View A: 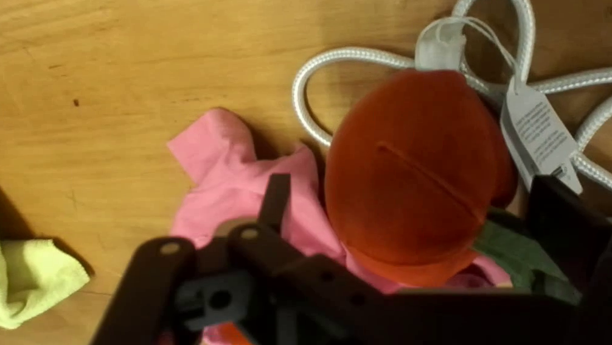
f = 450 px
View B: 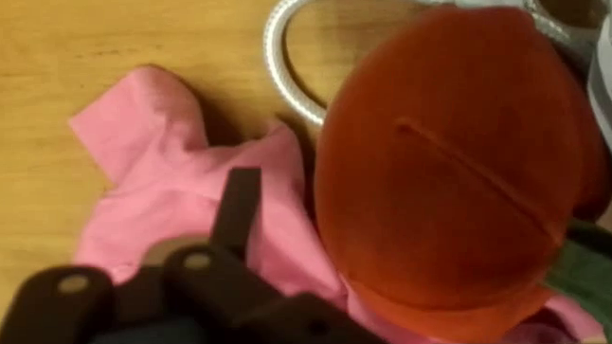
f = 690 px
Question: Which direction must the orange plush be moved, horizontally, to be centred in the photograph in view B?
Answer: left

